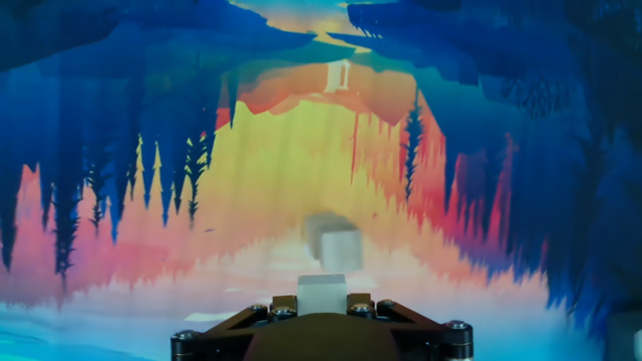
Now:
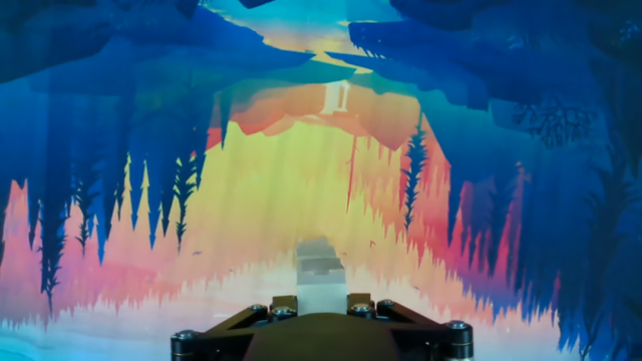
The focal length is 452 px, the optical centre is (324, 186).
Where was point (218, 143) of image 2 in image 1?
[227, 123]
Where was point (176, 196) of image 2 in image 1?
[187, 175]
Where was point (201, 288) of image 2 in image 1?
[214, 263]
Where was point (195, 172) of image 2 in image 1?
[205, 152]
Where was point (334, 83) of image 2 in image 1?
[335, 62]
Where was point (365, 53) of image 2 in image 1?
[364, 33]
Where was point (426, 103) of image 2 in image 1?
[422, 80]
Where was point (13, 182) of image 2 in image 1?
[25, 166]
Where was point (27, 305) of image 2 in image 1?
[41, 287]
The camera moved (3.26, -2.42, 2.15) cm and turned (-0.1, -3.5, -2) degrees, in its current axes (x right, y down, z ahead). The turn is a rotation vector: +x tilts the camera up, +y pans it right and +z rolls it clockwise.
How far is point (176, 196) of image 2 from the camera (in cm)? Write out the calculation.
Match in image 1: (187, 175)
Lens distortion: small
Corrected for the turn = (187, 175) rotated by (0.1, 3.5, 2) degrees = (217, 170)
Disparity in x = 217 − 176 = 41 px
Pixels from centre = 217 − 324 = -107 px
Depth = (focal length × move right − pixels from centre × move ahead) / disparity = (452 × 3.26 − (-107) × 2.15) / 41 = (1473.52 − (-230.05)) / 41 = 1703.57 / 41 = 41.6 cm
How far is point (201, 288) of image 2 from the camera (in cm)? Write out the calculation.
Match in image 1: (214, 263)
Lens distortion: small
Corrected for the turn = (214, 263) rotated by (0.1, 3.5, 2) degrees = (240, 258)
Disparity in x = 240 − 201 = 39 px
Pixels from centre = 240 − 324 = -84 px
Depth = (focal length × move right − pixels from centre × move ahead) / disparity = (452 × 3.26 − (-84) × 2.15) / 39 = (1473.52 − (-180.6)) / 39 = 1654.12 / 39 = 42.4 cm
